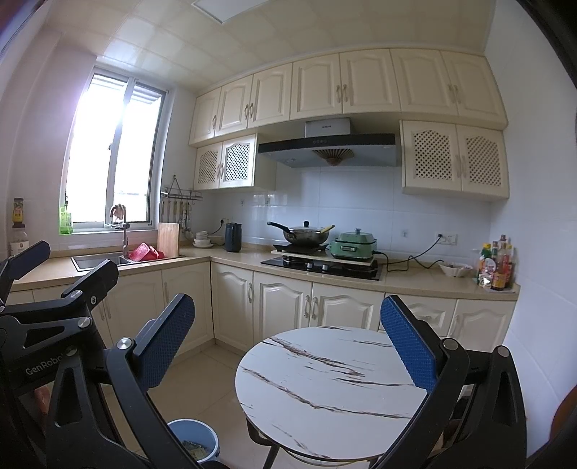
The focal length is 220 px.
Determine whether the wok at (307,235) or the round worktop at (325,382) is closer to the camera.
It's the round worktop.

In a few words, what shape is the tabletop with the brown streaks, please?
Round or oval

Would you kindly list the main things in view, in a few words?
Cabinets, range hood, wok, window, sink, table, bottles, bin

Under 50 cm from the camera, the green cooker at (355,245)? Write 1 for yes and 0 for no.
0

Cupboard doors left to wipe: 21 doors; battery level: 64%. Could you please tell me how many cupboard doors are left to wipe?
There are 21 doors left to wipe.

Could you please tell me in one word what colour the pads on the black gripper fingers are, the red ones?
Blue

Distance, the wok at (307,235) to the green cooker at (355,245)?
They're about 35 cm apart.

